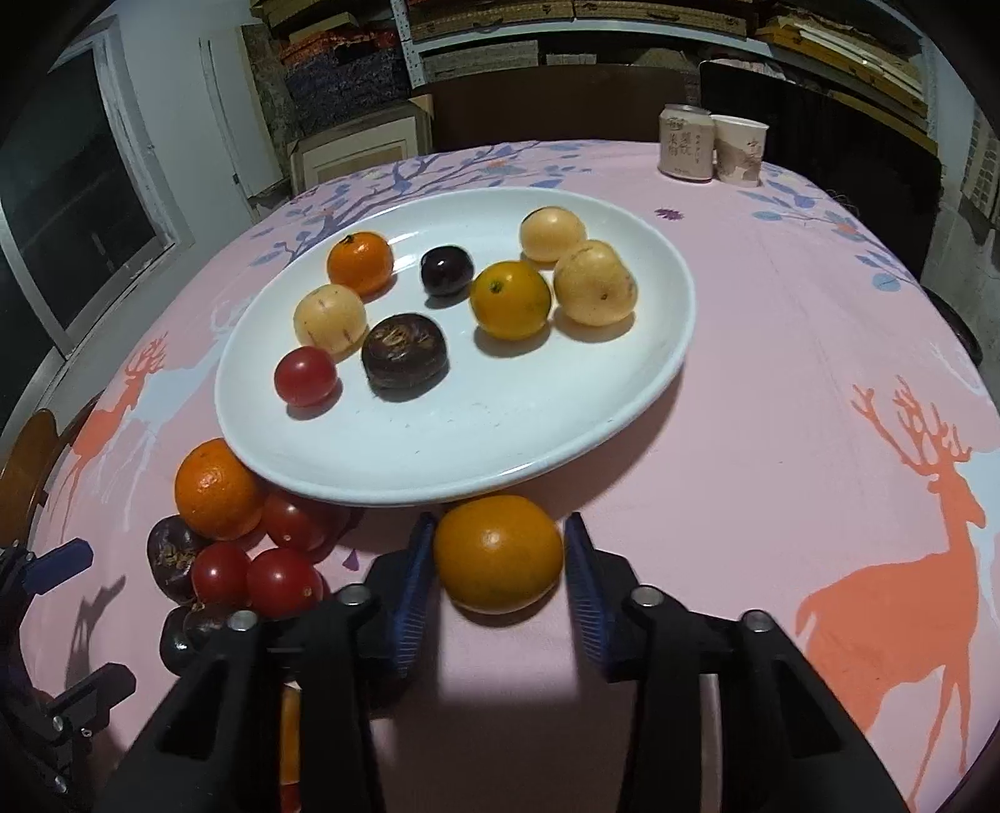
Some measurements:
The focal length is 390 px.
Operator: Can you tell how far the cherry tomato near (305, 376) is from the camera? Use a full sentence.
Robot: Along the camera's viewing axis, the cherry tomato near (305, 376) is 16 centimetres out.
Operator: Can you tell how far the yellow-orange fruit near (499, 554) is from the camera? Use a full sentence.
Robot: Along the camera's viewing axis, the yellow-orange fruit near (499, 554) is 10 centimetres out.
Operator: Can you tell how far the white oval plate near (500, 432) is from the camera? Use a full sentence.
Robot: Along the camera's viewing axis, the white oval plate near (500, 432) is 15 centimetres out.
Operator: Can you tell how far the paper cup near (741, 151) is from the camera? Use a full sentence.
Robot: Along the camera's viewing axis, the paper cup near (741, 151) is 29 centimetres out.
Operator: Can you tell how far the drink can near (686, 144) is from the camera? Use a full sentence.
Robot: Along the camera's viewing axis, the drink can near (686, 144) is 30 centimetres out.
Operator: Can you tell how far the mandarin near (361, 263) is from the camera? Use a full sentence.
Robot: Along the camera's viewing axis, the mandarin near (361, 263) is 21 centimetres out.
